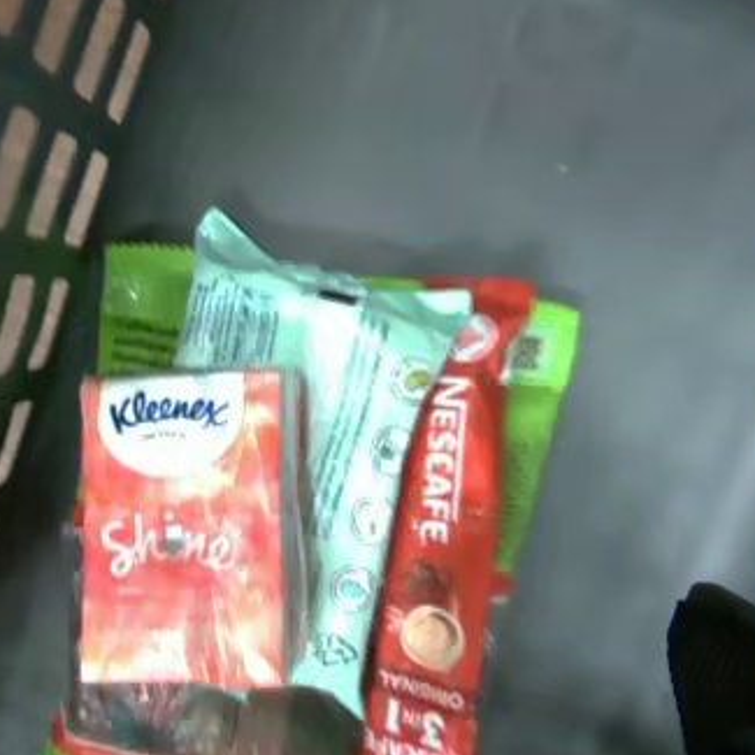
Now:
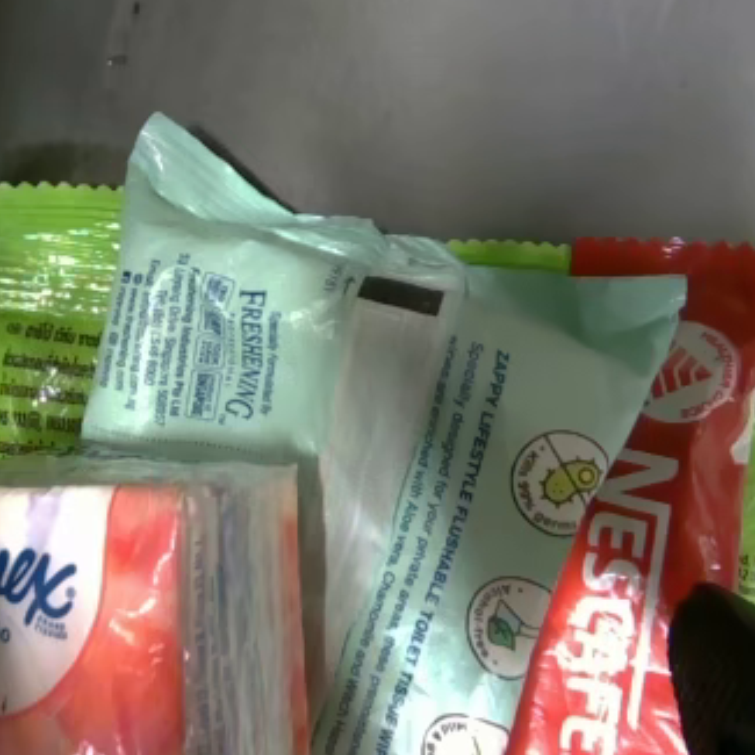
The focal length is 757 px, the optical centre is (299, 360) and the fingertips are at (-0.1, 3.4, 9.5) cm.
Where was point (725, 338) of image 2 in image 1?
[491, 322]
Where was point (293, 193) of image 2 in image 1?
[278, 252]
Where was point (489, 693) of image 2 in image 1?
[382, 484]
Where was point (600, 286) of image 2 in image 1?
[429, 296]
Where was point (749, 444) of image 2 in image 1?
[508, 377]
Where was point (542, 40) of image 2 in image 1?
[407, 177]
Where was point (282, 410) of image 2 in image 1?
[278, 355]
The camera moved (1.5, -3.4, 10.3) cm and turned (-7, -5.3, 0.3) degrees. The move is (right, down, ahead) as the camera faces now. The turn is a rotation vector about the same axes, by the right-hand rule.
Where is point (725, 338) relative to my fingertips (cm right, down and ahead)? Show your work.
Match in image 1: (491, 322)
Lens distortion: small
Without the rotation = (491, 322) rotated by (7, 5.3, -0.3) degrees = (570, 224)
Disparity in x = 570 - 725 = -155 px
Pixels from centre = 570 - 299 = 271 px
Depth = (focal length × move right - pixels from centre × move ahead) / disparity = (757 × 1.5 - 271 × 10.3) / (-155) = (1135.5 - 2791.3) / (-155) = -1655.8 / (-155) = 10.7 cm
Right of the camera = (x - centre x) × depth / focal length = (725 - 299) × 10.7 / 757 = 6.0 cm
Down from the camera = (y - centre y) × depth / focal length = (338 - 360) × 10.7 / 757 = -0.3 cm
From the fingertips = (right, down, depth) - fingertips = (6.0, -0.3, 10.7) - (-0.1, 3.4, 9.5) = (6.1, -3.7, 1.2) cm
Between the fingers? no
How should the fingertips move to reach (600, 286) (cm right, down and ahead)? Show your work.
Match in image 1: (429, 296)
Lens distortion: small
Without the rotation = (429, 296) rotated by (7, 5.3, -0.3) degrees = (505, 198)
Disparity in x = 505 - 600 = -95 px
Pixels from centre = 505 - 299 = 206 px
Depth = (focal length × move right - pixels from centre × move ahead) / disparity = (757 × 1.5 - 206 × 10.3) / (-95) = (1135.5 - 2121.8) / (-95) = -986.3 / (-95) = 10.4 cm
Right of the camera = (x - centre x) × depth / focal length = (600 - 299) × 10.4 / 757 = 4.1 cm
Down from the camera = (y - centre y) × depth / focal length = (286 - 360) × 10.4 / 757 = -1.0 cm
From the fingertips = (right, down, depth) - fingertips = (4.1, -1.0, 10.4) - (-0.1, 3.4, 9.5) = (4.2, -4.4, 0.9) cm
Between the fingers? no
